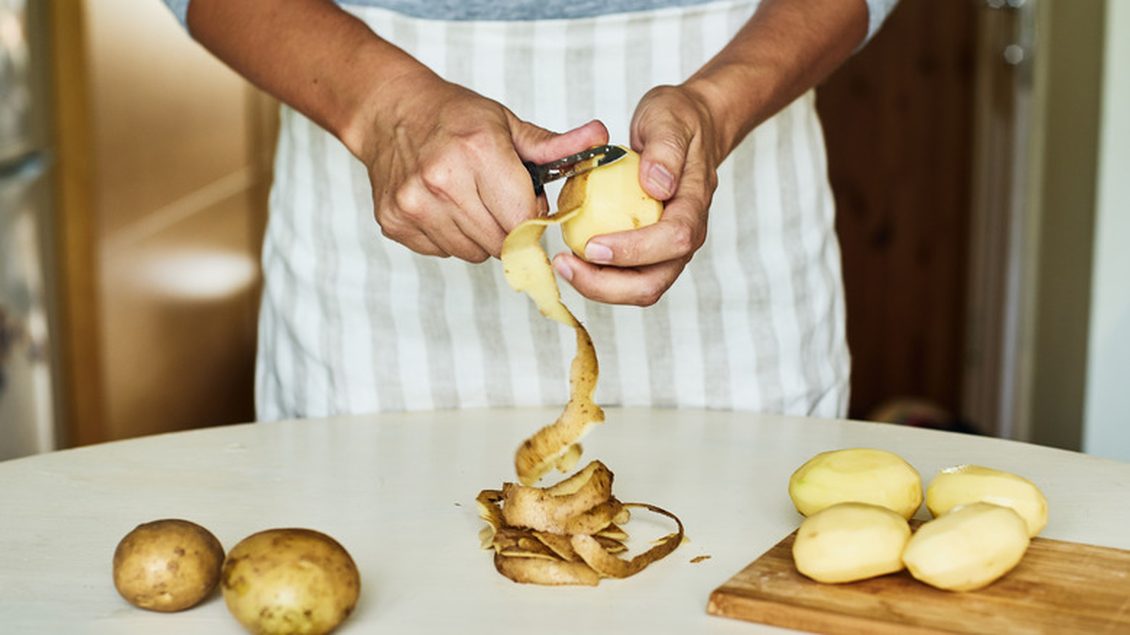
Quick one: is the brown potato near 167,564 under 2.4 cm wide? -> Nope.
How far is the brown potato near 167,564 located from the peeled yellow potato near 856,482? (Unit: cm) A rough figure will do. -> Roughly 41 cm.
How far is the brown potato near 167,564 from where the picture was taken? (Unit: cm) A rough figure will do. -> Roughly 95 cm.
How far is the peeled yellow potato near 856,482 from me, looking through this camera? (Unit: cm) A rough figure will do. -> Roughly 107 cm.
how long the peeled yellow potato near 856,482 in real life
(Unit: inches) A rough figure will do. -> Roughly 3 in.
